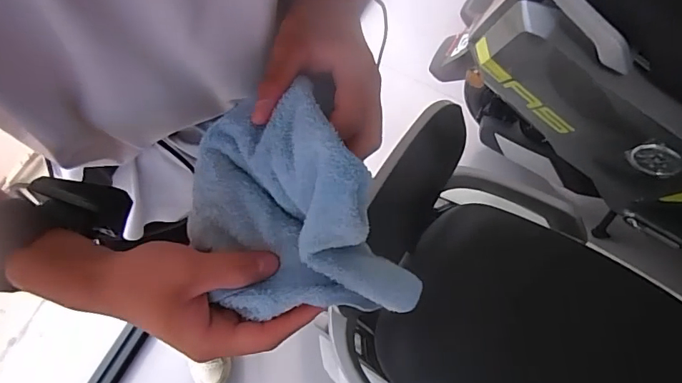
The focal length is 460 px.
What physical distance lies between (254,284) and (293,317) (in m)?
0.031

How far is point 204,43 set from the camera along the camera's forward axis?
304 millimetres

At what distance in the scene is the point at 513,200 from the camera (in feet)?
2.140

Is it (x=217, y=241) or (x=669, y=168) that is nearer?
(x=217, y=241)

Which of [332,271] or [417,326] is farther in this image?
[417,326]

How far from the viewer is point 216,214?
28.9cm

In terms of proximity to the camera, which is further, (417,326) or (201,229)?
(417,326)

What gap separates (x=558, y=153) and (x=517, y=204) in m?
0.486

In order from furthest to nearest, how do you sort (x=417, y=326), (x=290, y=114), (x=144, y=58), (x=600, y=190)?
(x=600, y=190), (x=417, y=326), (x=144, y=58), (x=290, y=114)

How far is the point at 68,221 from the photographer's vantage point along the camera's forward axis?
1.089 feet

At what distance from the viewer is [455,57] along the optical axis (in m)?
1.145

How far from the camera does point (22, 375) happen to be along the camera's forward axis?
1298mm

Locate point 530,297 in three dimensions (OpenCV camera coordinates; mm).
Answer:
(247, 138, 602)

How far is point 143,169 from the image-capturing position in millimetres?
464

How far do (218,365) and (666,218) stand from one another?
111.3cm

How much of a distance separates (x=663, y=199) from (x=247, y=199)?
97.7cm

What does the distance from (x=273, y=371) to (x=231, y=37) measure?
1.092 meters

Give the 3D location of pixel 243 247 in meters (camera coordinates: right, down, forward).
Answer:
(-0.062, 0.035, 0.292)

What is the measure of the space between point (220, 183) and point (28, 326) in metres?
1.403

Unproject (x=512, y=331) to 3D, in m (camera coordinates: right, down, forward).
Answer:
(0.218, 0.177, 0.586)

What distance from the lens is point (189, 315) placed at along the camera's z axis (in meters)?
0.271

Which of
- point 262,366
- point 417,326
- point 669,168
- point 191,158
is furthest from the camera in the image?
point 262,366

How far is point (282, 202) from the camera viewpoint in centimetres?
28.9
